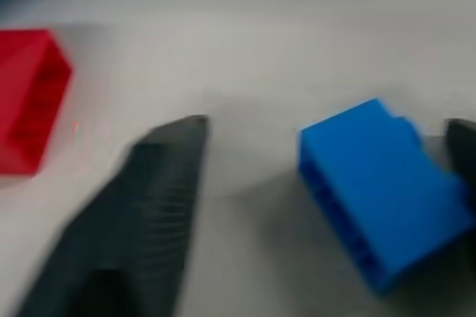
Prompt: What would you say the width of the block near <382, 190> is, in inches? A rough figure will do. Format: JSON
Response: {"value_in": 1}

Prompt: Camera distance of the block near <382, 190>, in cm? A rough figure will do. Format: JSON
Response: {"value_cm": 9}

